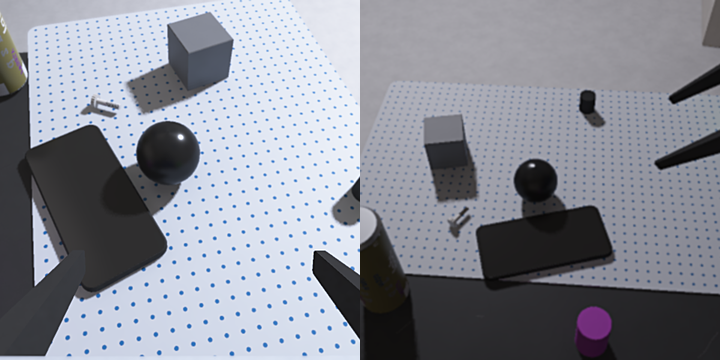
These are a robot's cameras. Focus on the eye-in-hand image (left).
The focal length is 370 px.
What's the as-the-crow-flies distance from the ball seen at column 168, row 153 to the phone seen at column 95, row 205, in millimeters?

Somewhere around 81 millimeters.

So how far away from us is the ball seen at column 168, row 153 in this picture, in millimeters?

About 302 millimeters from the camera.

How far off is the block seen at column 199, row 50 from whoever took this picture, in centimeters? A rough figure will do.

37 centimeters, roughly.

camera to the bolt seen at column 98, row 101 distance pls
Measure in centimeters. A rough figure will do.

Roughly 39 centimeters from the viewpoint.

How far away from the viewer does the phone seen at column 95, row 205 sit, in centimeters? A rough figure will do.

It's 33 centimeters away.

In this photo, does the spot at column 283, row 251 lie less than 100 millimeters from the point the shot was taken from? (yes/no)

No.

